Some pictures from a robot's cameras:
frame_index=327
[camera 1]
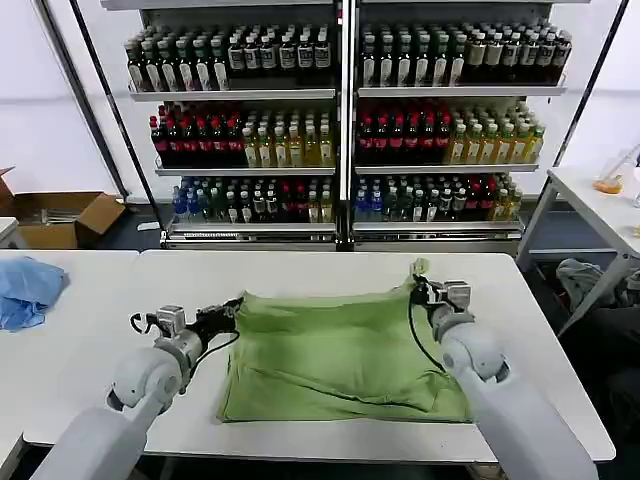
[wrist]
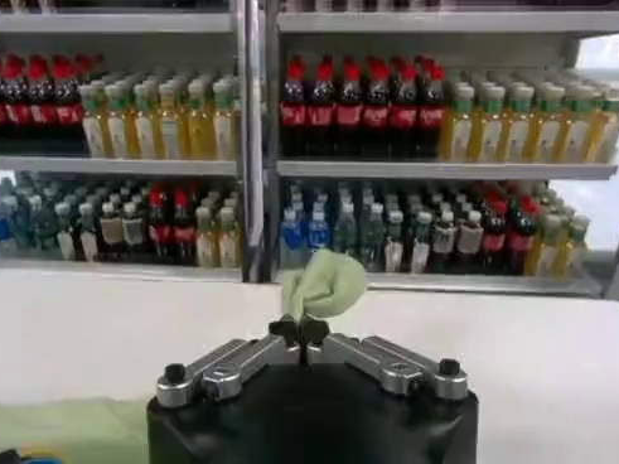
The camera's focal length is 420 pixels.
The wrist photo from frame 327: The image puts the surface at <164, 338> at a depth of 1.2 feet.
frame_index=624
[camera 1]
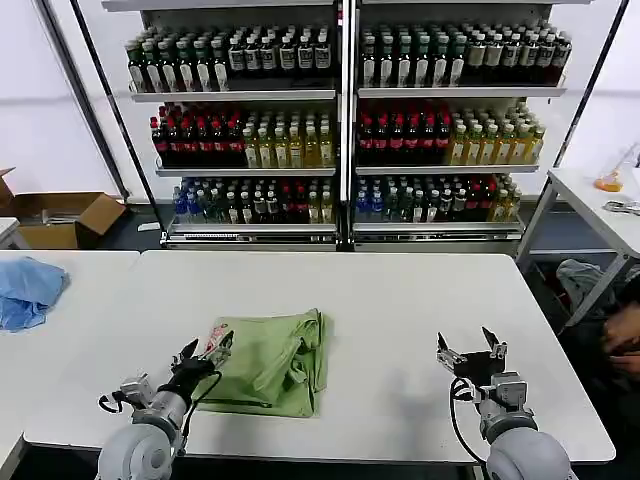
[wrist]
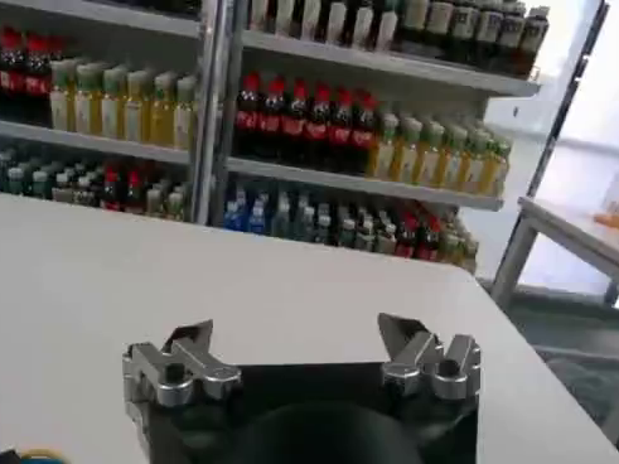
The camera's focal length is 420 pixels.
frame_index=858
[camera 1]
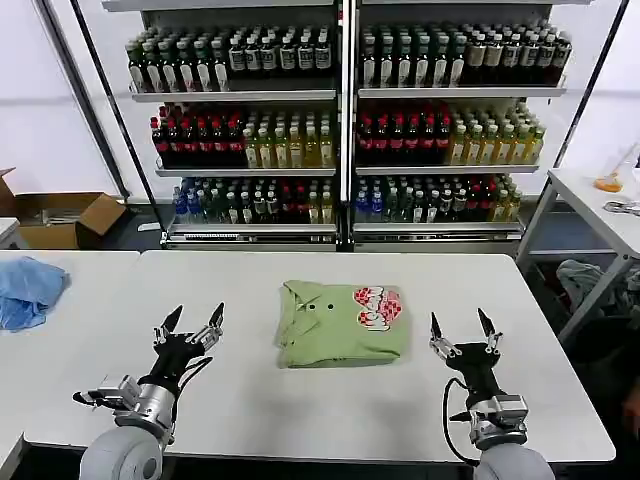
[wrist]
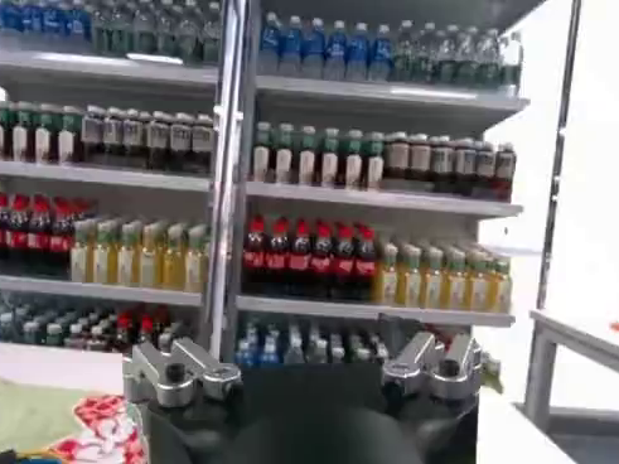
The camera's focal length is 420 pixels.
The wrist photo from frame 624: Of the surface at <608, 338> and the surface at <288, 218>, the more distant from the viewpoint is the surface at <608, 338>.
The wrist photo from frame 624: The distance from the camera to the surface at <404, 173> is 4.3 feet.
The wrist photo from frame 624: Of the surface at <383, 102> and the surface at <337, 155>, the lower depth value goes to the surface at <337, 155>.
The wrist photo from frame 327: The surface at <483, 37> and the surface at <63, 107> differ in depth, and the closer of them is the surface at <63, 107>.
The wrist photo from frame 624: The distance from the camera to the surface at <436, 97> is 5.1 feet.
